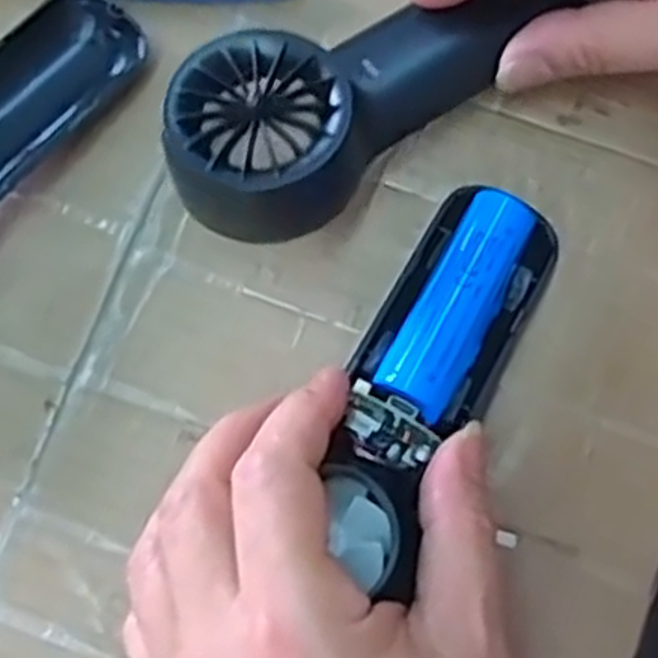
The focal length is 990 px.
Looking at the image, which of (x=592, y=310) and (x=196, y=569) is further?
(x=592, y=310)

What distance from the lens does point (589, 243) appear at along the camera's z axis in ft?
1.09

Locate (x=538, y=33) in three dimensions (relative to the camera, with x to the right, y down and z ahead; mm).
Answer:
(67, -94, 304)

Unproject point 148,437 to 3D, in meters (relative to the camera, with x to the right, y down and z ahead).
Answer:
(-0.058, 0.034, 0.331)

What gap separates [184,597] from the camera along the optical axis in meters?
0.26

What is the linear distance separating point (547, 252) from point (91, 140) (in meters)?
0.16

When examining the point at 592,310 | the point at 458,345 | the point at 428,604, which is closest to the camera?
the point at 428,604

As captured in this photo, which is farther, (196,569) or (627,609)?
(627,609)

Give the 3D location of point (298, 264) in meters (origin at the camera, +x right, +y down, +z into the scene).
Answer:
(-0.010, -0.022, 0.334)

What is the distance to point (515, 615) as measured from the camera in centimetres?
31.6

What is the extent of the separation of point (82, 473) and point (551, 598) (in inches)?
6.08

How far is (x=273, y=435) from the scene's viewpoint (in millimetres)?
262

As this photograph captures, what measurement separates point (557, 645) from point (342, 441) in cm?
9.5

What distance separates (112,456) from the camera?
33.1 cm

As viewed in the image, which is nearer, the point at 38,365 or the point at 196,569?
the point at 196,569

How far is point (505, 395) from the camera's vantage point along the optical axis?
32.6cm

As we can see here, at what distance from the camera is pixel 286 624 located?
239 millimetres

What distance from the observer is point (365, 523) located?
0.28 metres

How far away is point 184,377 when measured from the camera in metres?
0.33

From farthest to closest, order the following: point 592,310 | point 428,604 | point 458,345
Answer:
point 592,310, point 458,345, point 428,604

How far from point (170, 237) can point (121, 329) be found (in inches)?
1.36

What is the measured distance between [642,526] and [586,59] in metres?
0.15

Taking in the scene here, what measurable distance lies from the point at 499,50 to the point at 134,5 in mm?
130
